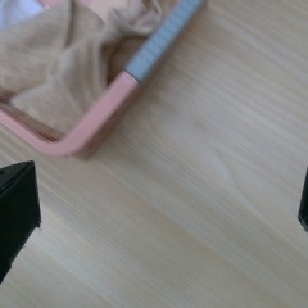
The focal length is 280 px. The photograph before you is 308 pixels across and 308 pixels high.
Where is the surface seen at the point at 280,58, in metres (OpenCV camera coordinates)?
(0.115, -0.087, 0.256)

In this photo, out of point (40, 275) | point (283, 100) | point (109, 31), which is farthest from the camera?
point (283, 100)

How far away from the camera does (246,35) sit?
259mm

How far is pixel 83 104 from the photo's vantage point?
185mm

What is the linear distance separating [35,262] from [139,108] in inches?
5.95

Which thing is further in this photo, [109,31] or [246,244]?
[246,244]

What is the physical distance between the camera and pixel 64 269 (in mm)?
216

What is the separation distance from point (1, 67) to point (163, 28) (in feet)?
0.39

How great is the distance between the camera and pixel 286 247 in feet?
0.73

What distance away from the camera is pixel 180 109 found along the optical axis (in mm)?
243

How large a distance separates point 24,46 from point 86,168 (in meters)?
0.10

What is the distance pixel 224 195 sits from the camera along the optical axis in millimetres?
230

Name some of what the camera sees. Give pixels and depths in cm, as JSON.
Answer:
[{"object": "pink basket", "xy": [92, 131], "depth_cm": 15.3}]

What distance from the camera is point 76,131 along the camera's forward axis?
5.99 inches

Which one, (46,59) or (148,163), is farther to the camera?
(148,163)

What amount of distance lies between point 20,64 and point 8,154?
7.8cm

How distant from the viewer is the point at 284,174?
0.773 feet

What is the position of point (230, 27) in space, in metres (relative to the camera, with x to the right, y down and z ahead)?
(0.071, -0.117, 0.260)
